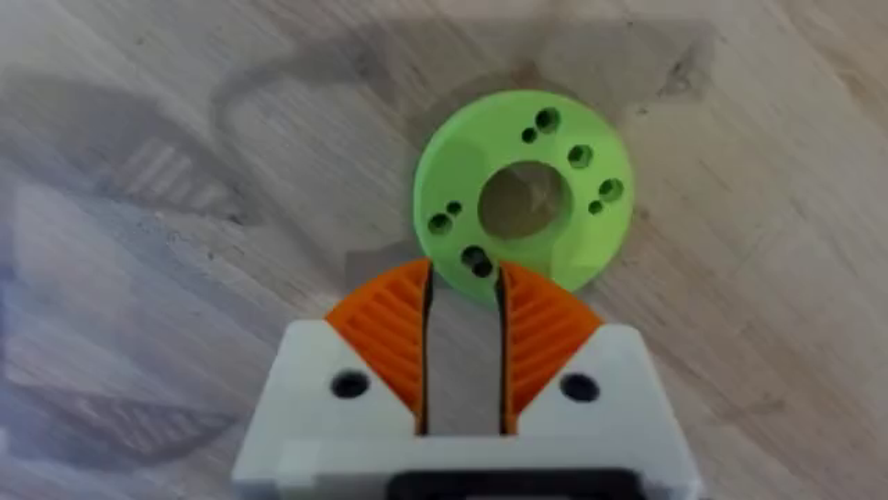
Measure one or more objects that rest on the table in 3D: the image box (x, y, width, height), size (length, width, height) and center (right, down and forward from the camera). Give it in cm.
- green plastic ring: [413, 90, 221, 213], [8.6, 8.1, 2.1], [3.2, -2.3, 20.8] cm

